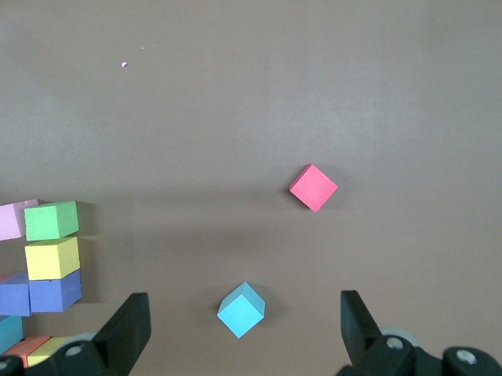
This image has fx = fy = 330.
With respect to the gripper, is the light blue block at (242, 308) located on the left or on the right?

Left.

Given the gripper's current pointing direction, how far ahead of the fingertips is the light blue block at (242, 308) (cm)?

38.6 centimeters.

